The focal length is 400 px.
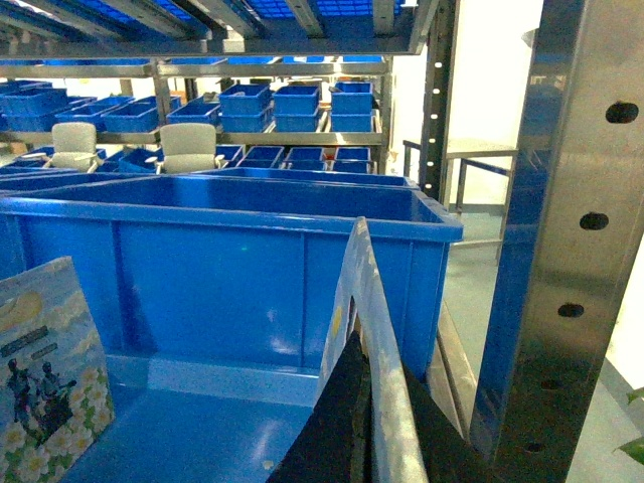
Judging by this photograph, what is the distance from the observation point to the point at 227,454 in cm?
33.8

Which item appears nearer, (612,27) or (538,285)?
(612,27)

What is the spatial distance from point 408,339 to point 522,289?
19.6 centimetres

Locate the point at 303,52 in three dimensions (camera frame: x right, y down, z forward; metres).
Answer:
(-0.064, -0.440, 0.895)

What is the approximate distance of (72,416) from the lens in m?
0.321

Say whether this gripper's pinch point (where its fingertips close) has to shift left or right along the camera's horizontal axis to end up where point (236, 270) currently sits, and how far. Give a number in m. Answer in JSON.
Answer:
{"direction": "left", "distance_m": 0.097}

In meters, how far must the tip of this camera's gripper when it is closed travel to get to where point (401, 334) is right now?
0.303

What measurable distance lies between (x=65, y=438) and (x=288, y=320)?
0.198 m

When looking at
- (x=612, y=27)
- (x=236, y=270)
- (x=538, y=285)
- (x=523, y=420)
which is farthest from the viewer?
(x=236, y=270)

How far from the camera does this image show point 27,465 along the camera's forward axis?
27.7cm

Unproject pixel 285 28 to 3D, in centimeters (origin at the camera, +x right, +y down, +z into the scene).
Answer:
(-10.0, -47.5, 85.9)

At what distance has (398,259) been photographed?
37.0cm

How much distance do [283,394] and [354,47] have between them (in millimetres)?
750

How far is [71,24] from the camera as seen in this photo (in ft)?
2.644

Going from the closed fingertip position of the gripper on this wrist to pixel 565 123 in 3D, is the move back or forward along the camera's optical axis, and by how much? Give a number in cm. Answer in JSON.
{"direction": "forward", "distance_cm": 8.0}

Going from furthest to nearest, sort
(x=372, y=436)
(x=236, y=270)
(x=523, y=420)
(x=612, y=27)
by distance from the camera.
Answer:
(x=236, y=270) > (x=523, y=420) > (x=612, y=27) > (x=372, y=436)

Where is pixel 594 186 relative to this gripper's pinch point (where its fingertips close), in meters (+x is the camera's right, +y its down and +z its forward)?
(0.114, -0.053, 0.087)

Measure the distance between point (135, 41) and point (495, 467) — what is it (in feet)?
3.418

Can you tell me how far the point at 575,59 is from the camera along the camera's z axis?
0.563ft

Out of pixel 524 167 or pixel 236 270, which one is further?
pixel 236 270

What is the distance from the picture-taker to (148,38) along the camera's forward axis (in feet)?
2.944

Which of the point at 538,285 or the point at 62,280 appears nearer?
the point at 538,285

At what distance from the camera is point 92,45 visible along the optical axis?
913 mm

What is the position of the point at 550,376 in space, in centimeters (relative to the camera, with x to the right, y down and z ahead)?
(12.7, 7.4, 23.2)

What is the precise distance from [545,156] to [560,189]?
0.018 metres

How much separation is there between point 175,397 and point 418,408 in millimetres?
395

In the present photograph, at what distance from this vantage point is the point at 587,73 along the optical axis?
172 mm
